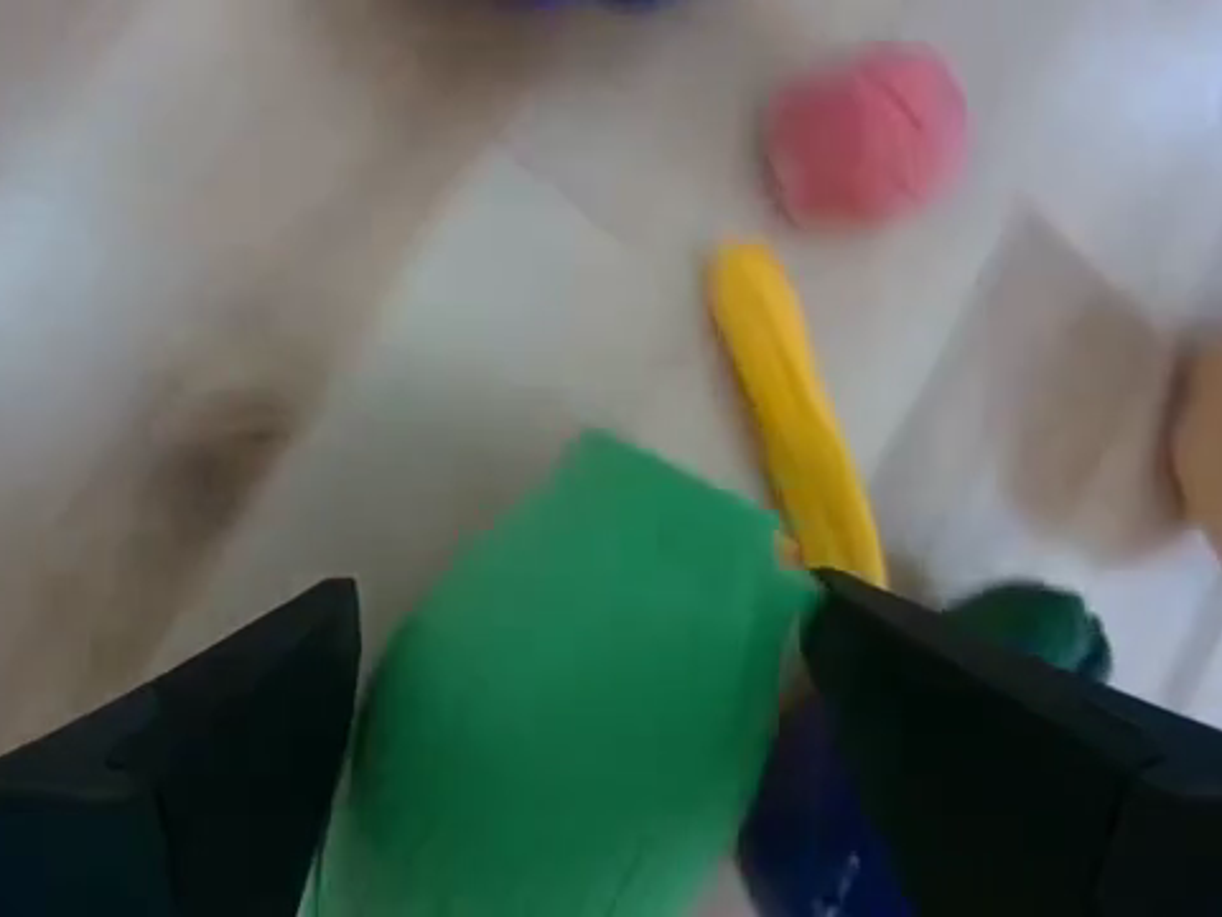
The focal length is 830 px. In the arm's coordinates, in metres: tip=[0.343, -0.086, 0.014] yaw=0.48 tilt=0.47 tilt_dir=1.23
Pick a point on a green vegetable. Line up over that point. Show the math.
Green vegetable: at (558, 689)
Spot straight below the gripper: (578, 610)
Error right in the picture: about -0.010 m
Error up in the picture: about -0.005 m
Picture right, in the arm's axes = (cos(yaw), sin(yaw)) = (cos(0.48), sin(0.48)) = (0.887, 0.462)
Picture up, in the arm's axes = (-sin(yaw), cos(yaw)) = (-0.462, 0.887)
Move = error right * picture right + error up * picture up = -0.010 * (0.887, 0.462) + (-0.005) * (-0.462, 0.887) = (-0.007, -0.009) m
New position = tip + move = (0.343, -0.086) + (-0.007, -0.009) = (0.336, -0.095) m
Length of the move = sqrt((-0.007)^2 + (-0.009)^2) = 0.011 m
Lined up to begin with (within 0.02 m)? 0.011 < 0.02, so yes
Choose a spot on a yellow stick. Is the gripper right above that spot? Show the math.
Yellow stick: at (793, 408)
Spot straight below the gripper: (578, 610)
Error right in the picture: about 0.042 m
Error up in the picture: about 0.027 m
Picture right, in the arm's axes = (cos(yaw), sin(yaw)) = (cos(0.48), sin(0.48)) = (0.887, 0.462)
Picture up, in the arm's axes = (-sin(yaw), cos(yaw)) = (-0.462, 0.887)
Move = error right * picture right + error up * picture up = 0.042 * (0.887, 0.462) + 0.027 * (-0.462, 0.887) = (0.025, 0.043) m
New position = tip + move = (0.343, -0.086) + (0.025, 0.043) = (0.368, -0.043) m
Length of the move = sqrt(0.025^2 + 0.043^2) = 0.050 m
Lined up (within 0.02 m)? 0.050 >= 0.02, so no
